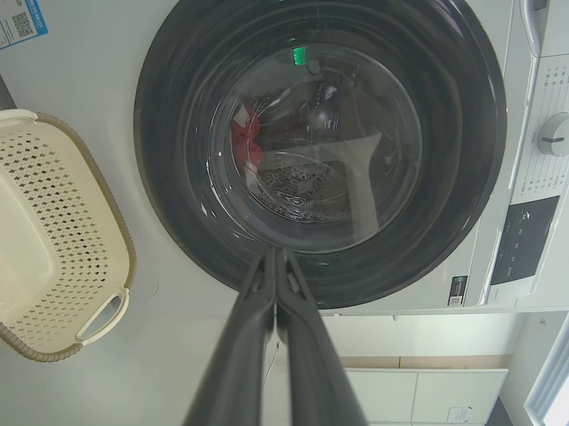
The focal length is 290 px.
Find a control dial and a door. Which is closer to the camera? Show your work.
Control dial: at (562, 134), depth ≈ 31.9 cm
Door: at (315, 148), depth ≈ 43.8 cm
Compare the depths: 31.9 < 43.8
Closer to the camera: control dial
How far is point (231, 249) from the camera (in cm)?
44.0
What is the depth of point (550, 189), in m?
0.364
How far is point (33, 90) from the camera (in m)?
0.372
